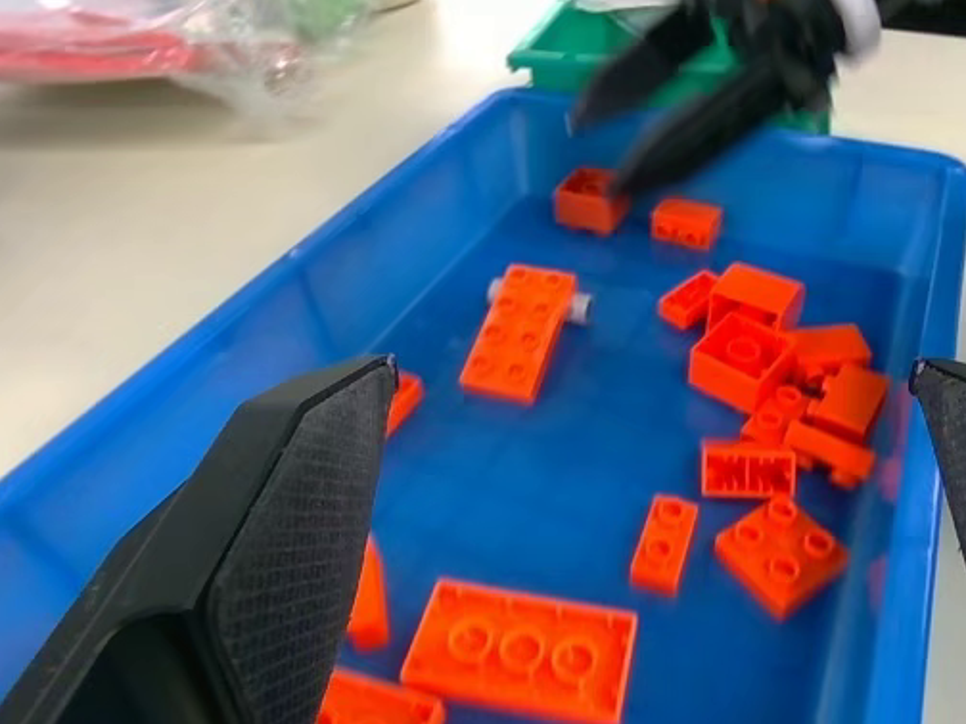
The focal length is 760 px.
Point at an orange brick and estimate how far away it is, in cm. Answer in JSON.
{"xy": [529, 656], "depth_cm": 20.2}
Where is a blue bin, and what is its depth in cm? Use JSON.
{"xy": [524, 498], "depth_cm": 25.3}
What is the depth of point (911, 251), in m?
0.337
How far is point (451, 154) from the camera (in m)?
0.344
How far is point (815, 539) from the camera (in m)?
0.224
